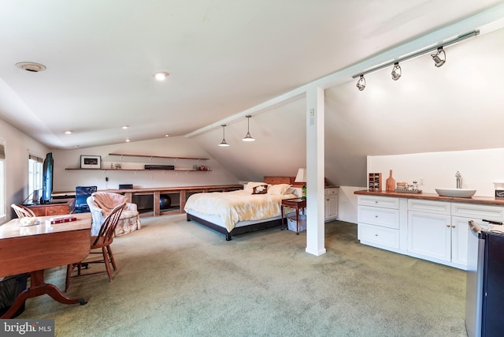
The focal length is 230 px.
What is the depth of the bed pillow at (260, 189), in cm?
583.2
